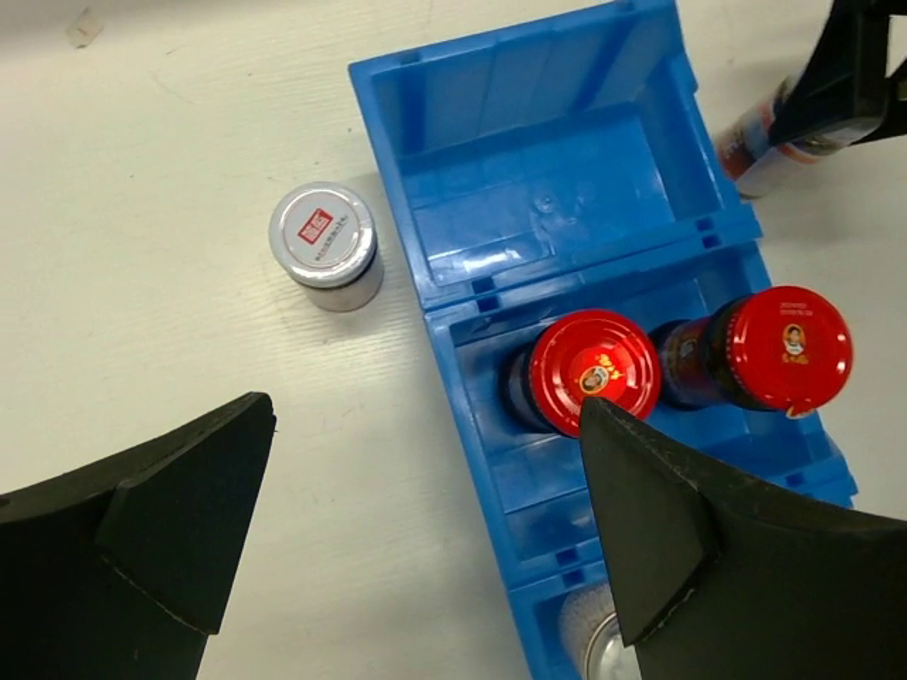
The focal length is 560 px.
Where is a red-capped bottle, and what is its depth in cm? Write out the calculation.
Location: (773, 350)
Opposite edges: (746, 297), (763, 410)
Size in pixels = √((763 - 746)² + (410 - 297)²) = 114 px
Real size ≈ 6.0 cm
Depth = focal length × real size / size in pixels = 560 × 6.0 / 114 = 29.5 cm
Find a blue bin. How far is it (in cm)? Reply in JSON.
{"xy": [556, 184], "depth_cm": 43.3}
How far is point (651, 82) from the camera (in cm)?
41.5
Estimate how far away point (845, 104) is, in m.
0.301
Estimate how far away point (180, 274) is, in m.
0.410
